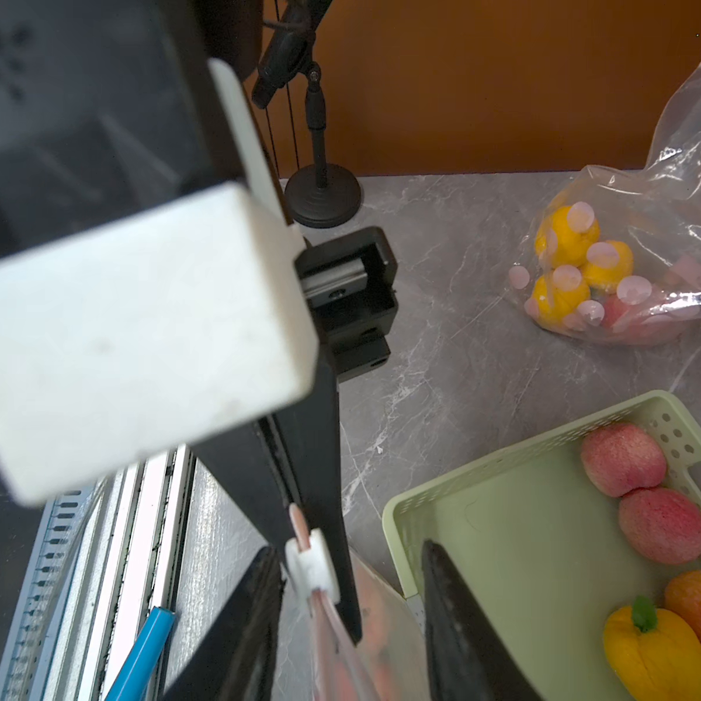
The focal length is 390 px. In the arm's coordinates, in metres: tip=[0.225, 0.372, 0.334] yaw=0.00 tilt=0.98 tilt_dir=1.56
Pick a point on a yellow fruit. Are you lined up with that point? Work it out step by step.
Yellow fruit: at (652, 648)
Where the gripper would land, going straight down: (351, 569)
Error right in the picture ≈ 0.235 m
Error up in the picture ≈ -0.040 m
Picture right, in the arm's axes = (cos(yaw), sin(yaw)) = (cos(0.00), sin(0.00)) = (1.000, 0.000)
Picture up, in the arm's axes = (-sin(yaw), cos(yaw)) = (0.000, 1.000)
Move = error right × picture right + error up × picture up = 0.235 × (1.000, 0.000) + (-0.040) × (0.000, 1.000) = (0.235, -0.040) m
New position = tip + move = (0.225, 0.372) + (0.235, -0.040) = (0.460, 0.332) m
Length of the move = √(0.235² + (-0.040)²) = 0.238 m
Lined up (within 0.02 m)? 0.238 ≥ 0.02, so no
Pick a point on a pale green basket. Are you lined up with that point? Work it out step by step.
Pale green basket: at (520, 519)
Where the gripper would land, going straight down: (351, 569)
Error right in the picture ≈ 0.172 m
Error up in the picture ≈ 0.051 m
Picture right, in the arm's axes = (cos(yaw), sin(yaw)) = (cos(0.00), sin(0.00)) = (1.000, 0.000)
Picture up, in the arm's axes = (-sin(yaw), cos(yaw)) = (0.000, 1.000)
Move = error right × picture right + error up × picture up = 0.172 × (1.000, 0.000) + 0.051 × (0.000, 1.000) = (0.172, 0.051) m
New position = tip + move = (0.225, 0.372) + (0.172, 0.051) = (0.397, 0.423) m
Length of the move = √(0.172² + 0.051²) = 0.179 m
Lined up (within 0.02 m)? 0.179 ≥ 0.02, so no
